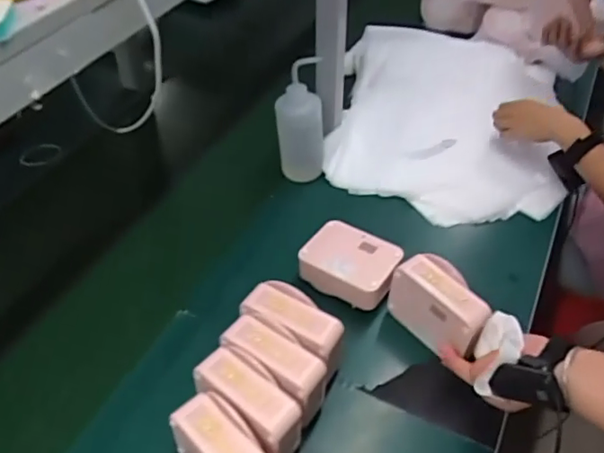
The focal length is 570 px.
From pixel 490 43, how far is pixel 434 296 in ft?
2.210

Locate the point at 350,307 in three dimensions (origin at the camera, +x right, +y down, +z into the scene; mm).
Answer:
(68, 112, 784)

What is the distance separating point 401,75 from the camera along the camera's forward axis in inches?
44.76

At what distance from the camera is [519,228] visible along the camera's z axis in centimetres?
88.9

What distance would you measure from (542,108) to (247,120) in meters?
0.604

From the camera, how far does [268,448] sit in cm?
57.7

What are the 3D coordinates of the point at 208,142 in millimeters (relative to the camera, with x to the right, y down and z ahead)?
(-213, -191, 1289)

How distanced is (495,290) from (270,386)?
401 mm

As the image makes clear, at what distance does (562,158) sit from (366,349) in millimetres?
438

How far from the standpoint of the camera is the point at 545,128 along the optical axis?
0.975m

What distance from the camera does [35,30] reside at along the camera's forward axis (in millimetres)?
438

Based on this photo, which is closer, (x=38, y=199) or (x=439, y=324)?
(x=439, y=324)

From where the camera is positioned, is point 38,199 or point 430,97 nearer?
point 430,97

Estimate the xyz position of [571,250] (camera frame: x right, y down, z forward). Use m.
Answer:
(0.497, 0.044, 1.047)

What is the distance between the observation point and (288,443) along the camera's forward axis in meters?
0.593

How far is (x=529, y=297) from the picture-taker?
834 mm

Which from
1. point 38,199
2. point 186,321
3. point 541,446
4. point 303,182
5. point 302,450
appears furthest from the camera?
point 38,199

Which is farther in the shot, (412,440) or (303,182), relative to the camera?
(303,182)

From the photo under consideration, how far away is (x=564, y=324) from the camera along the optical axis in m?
1.200

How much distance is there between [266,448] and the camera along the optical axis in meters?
0.575

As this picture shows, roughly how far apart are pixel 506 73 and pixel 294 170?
1.709 ft

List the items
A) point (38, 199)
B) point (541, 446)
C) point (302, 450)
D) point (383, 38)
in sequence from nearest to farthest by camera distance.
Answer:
point (302, 450)
point (541, 446)
point (383, 38)
point (38, 199)

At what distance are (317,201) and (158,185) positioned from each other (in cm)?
57.3
